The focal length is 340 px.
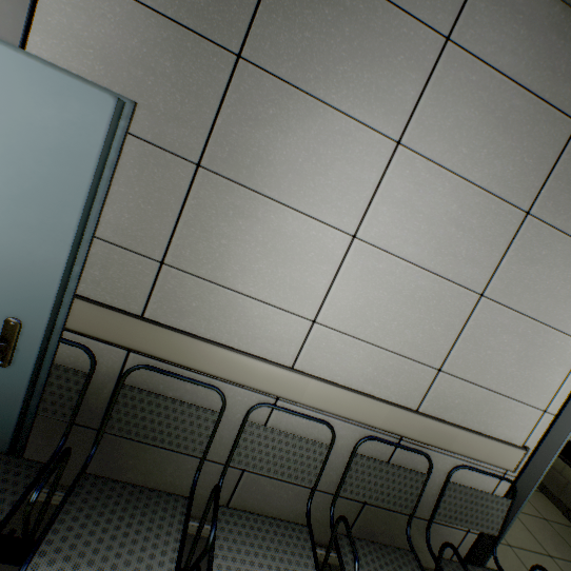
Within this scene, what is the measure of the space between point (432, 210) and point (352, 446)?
1.42 metres

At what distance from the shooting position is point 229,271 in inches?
65.7

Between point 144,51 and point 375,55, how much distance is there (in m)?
0.99

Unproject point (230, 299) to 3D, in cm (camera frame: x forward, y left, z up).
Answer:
(171, 28, -7)

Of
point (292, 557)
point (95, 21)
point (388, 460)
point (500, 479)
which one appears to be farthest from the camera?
point (500, 479)

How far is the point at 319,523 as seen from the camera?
213 centimetres

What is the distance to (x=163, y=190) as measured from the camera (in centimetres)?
154

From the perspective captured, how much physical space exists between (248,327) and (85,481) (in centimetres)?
100

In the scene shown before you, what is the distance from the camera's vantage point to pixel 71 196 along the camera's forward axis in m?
1.31

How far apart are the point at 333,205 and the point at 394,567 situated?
1.91 m

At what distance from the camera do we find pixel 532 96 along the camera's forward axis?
1605 mm

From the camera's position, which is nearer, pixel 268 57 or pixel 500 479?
pixel 268 57

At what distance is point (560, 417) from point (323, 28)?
2.58 metres

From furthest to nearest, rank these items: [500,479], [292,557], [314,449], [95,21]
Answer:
[500,479], [314,449], [292,557], [95,21]

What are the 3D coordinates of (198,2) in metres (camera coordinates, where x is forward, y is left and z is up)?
(1.38, 0.35, 1.16)

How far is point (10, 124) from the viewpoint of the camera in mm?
1255

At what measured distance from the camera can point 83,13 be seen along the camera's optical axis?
135cm

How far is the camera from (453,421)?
80.3 inches

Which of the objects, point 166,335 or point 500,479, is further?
point 500,479

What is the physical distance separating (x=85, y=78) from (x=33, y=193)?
53cm

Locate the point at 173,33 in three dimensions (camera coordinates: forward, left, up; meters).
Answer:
(1.40, 0.46, 1.05)

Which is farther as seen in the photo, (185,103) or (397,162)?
(397,162)

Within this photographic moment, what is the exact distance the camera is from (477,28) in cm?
151
